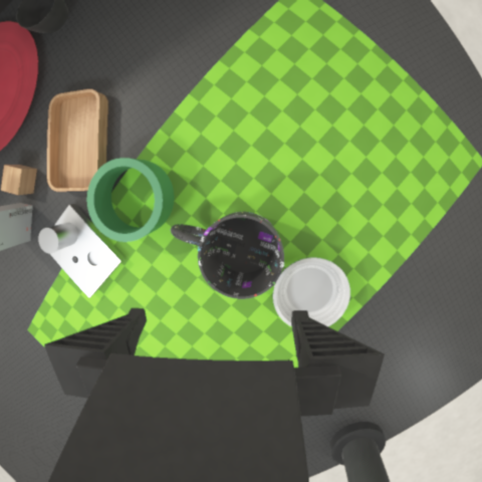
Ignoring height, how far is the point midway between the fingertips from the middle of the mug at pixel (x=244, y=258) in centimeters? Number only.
1.0
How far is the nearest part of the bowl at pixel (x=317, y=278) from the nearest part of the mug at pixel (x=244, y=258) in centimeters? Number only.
1.2
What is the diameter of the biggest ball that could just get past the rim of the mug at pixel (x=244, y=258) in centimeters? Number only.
8.1
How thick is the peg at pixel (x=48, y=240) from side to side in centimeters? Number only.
3.1
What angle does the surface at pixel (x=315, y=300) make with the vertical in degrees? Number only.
90
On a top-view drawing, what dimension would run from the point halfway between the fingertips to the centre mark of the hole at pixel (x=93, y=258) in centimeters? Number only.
19.9
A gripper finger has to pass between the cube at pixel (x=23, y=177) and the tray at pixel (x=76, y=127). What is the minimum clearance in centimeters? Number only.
3.7
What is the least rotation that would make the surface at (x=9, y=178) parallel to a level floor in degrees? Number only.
0
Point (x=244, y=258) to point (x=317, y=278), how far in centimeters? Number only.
9.3
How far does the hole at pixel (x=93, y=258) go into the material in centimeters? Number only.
0.8
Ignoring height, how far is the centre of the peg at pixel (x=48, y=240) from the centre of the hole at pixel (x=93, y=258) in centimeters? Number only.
4.9
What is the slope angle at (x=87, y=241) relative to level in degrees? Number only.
0
